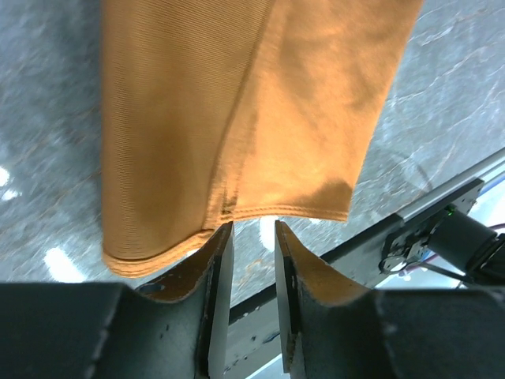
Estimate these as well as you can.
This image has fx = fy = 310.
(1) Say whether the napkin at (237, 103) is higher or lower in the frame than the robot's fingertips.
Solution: higher
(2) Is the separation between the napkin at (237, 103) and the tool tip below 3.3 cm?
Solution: no
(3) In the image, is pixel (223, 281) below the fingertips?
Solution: yes
